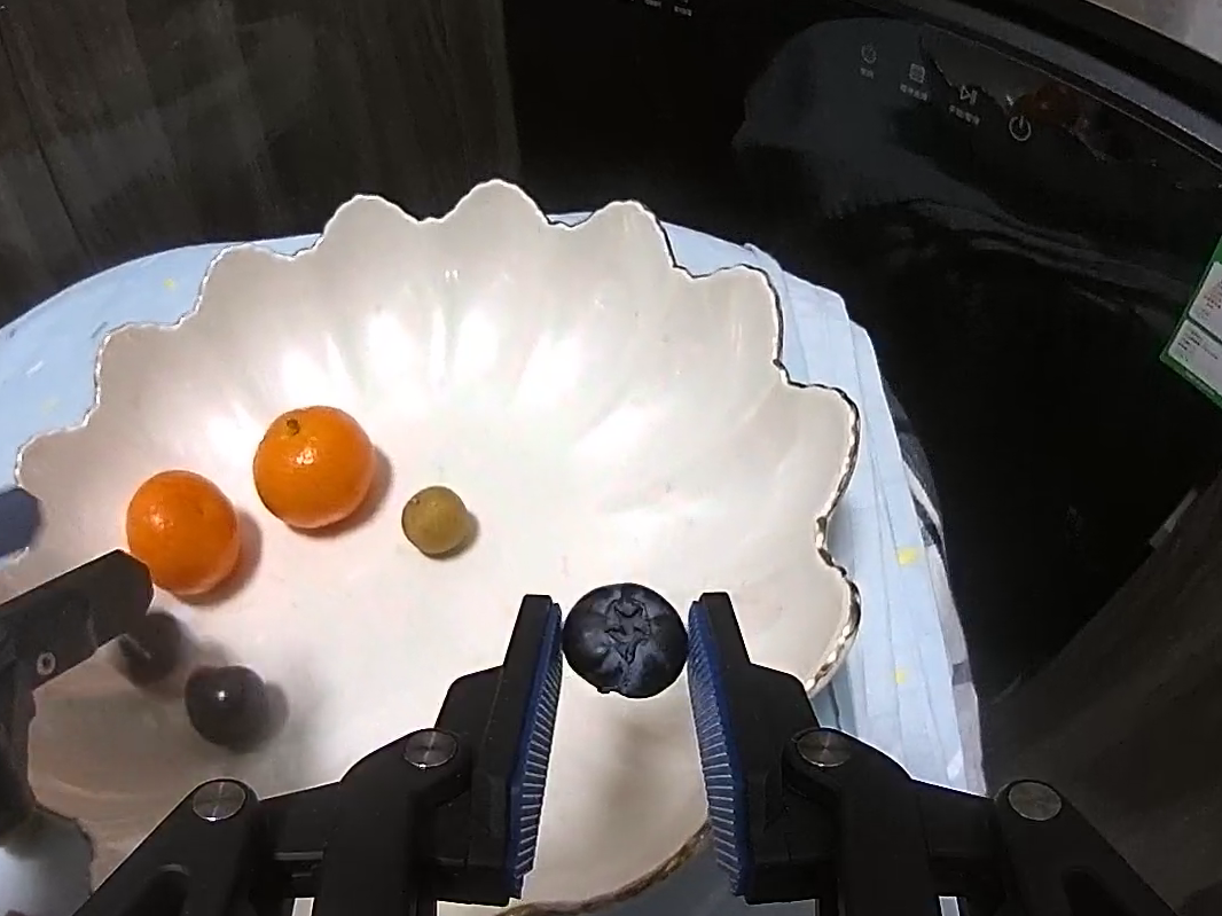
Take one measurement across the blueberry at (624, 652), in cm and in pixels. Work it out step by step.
Actual size ≈ 2.0 cm
Edge pixels: (624, 584), (624, 697)
Apparent size = 697 - 584 = 113 px
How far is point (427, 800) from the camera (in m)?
0.070
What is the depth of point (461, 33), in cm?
54.7
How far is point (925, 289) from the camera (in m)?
0.334
